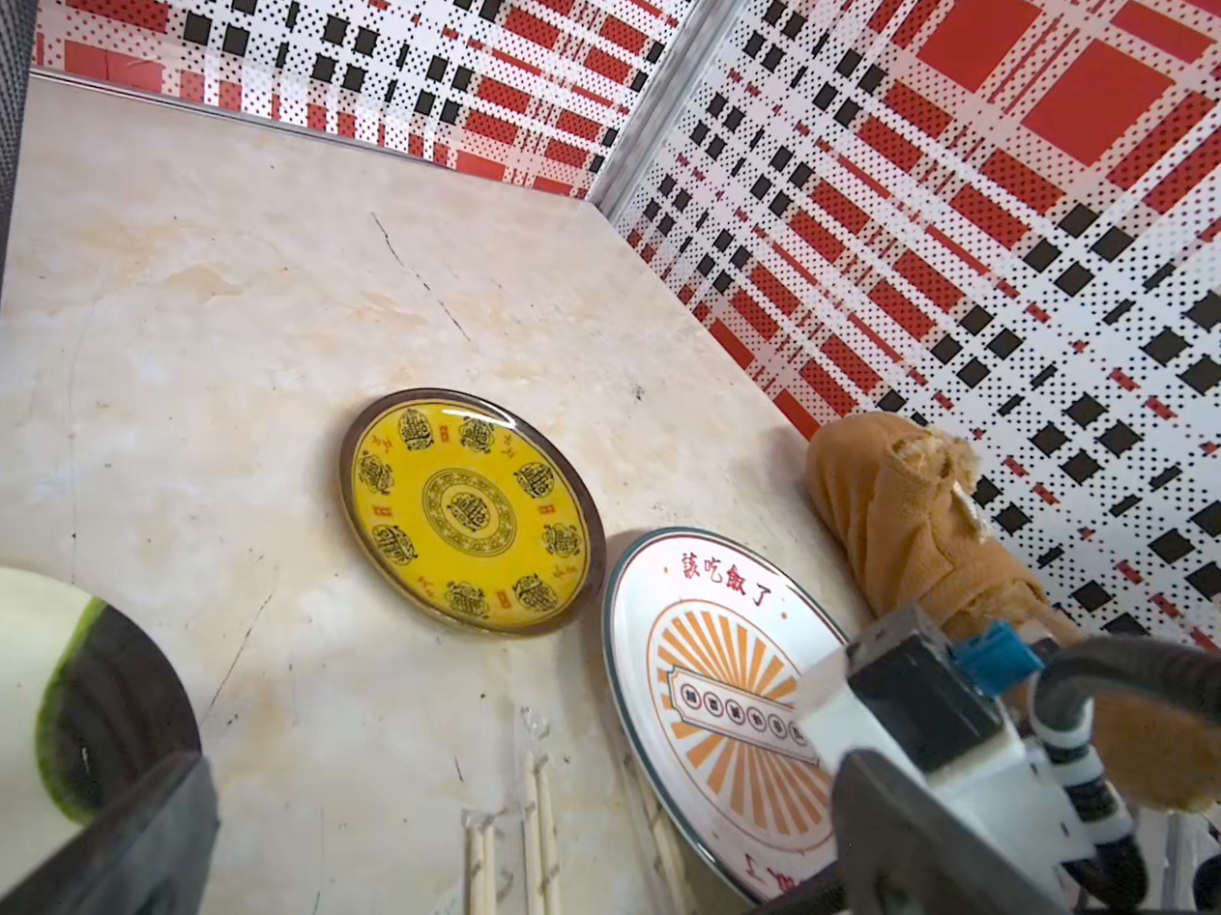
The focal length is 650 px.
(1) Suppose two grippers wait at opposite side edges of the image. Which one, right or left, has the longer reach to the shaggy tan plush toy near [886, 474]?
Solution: left
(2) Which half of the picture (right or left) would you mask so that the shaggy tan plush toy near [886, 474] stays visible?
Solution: left
